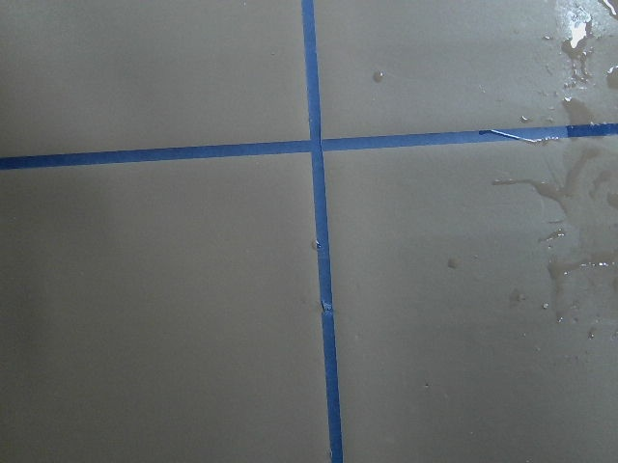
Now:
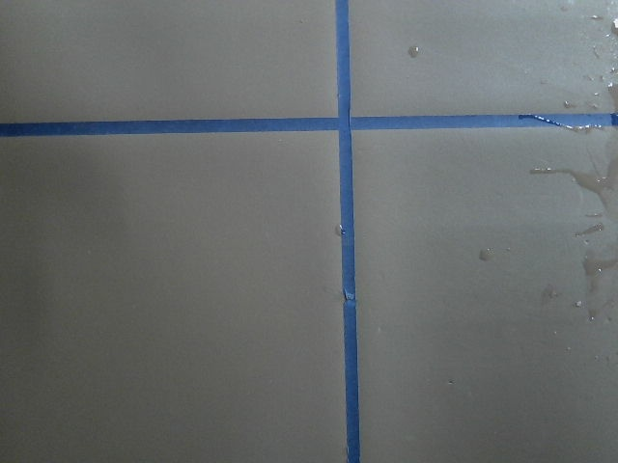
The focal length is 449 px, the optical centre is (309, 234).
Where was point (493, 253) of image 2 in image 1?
[461, 260]
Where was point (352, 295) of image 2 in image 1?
[330, 305]
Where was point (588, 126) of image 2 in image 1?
[545, 139]
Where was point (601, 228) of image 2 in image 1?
[563, 233]
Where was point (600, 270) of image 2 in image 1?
[565, 273]
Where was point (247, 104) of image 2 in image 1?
[225, 131]
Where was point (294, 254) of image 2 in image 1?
[274, 268]
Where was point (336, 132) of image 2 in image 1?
[309, 154]
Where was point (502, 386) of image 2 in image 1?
[476, 387]
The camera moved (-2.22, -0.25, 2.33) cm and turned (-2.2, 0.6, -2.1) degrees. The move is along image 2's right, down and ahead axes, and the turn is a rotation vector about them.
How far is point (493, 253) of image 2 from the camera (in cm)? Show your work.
Same point in image 1: (461, 260)
Lens distortion: small
With the camera's turn undone = (461, 260) rotated by (2.2, -0.6, 2.1) degrees = (455, 248)
Parallax in x = 455 - 493 = -38 px
Pixels from centre = 455 - 309 = 146 px
Depth = (focal length * move right - pixels from centre * move ahead) / parallax = (449 * (-2.22) - 146 * 2.33) / (-38) = (-996.78 - 340.18) / (-38) = -1336.96 / (-38) = 35.2 cm
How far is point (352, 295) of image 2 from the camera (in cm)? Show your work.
Same point in image 1: (330, 305)
Lens distortion: small
With the camera's turn undone = (330, 305) rotated by (2.2, -0.6, 2.1) degrees = (323, 288)
Parallax in x = 323 - 352 = -29 px
Pixels from centre = 323 - 309 = 14 px
Depth = (focal length * move right - pixels from centre * move ahead) / parallax = (449 * (-2.22) - 14 * 2.33) / (-29) = (-996.78 - 32.62) / (-29) = -1029.4 / (-29) = 35.5 cm
